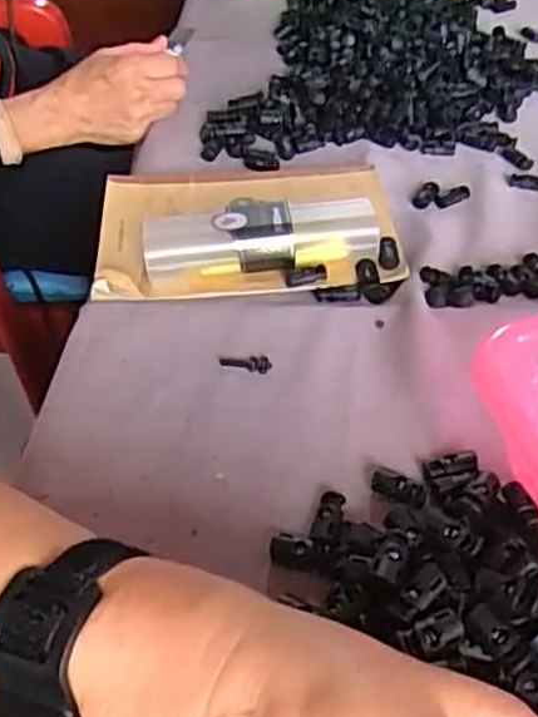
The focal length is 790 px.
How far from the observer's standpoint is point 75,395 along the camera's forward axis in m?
0.443

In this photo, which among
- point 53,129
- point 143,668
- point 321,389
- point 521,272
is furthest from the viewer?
point 53,129

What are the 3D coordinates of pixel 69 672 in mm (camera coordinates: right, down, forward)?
(-66, 103, 265)

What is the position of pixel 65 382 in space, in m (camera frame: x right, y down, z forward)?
(-0.114, 0.013, 0.449)

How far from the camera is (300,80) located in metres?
0.698

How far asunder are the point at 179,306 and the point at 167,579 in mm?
251

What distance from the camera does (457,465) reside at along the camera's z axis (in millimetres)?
393

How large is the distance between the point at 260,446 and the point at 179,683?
0.174m

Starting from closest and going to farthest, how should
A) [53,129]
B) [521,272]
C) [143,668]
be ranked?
1. [143,668]
2. [521,272]
3. [53,129]

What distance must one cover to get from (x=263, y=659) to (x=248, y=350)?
247 mm

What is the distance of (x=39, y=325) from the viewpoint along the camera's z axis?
0.809 metres

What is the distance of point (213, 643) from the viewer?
24.7 centimetres

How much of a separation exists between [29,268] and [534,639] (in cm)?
62.7

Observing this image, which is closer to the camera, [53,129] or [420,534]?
[420,534]

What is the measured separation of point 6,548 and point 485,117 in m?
0.555

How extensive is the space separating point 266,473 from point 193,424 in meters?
0.052

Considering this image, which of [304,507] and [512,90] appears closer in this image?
[304,507]

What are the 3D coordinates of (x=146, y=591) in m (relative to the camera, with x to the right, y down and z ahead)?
(-0.041, 0.079, 0.271)

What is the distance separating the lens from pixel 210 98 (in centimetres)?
70.7

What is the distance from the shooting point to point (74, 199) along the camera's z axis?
0.710 meters

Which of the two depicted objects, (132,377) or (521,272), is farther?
(521,272)

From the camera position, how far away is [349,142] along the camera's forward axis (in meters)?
0.662

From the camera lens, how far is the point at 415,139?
0.658 meters
